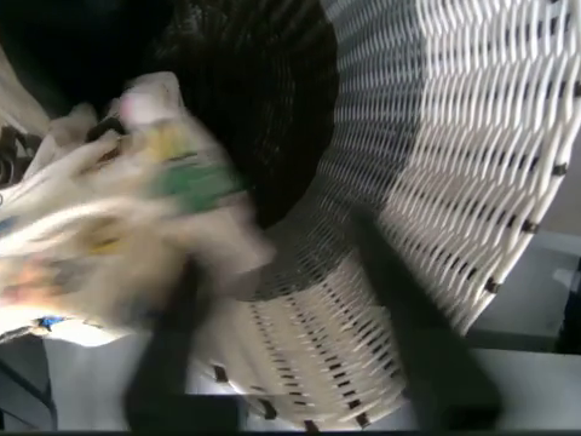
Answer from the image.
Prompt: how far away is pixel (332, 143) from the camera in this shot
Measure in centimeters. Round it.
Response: 49 cm, roughly.

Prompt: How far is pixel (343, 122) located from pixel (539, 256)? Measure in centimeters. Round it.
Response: My estimate is 70 cm.

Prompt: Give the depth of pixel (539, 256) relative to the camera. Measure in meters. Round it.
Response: It's 0.93 m away.

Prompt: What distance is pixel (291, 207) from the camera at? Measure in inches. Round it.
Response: That's 20 in.

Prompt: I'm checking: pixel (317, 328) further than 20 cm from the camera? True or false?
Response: true

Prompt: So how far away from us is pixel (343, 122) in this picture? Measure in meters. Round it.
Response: Roughly 0.48 m from the viewpoint.

